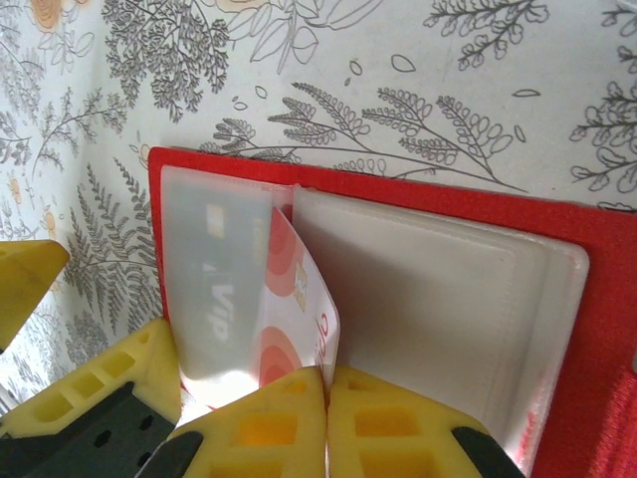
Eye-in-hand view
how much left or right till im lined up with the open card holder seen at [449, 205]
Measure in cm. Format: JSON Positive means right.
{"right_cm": 3}
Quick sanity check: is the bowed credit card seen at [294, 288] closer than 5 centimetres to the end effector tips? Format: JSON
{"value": true}
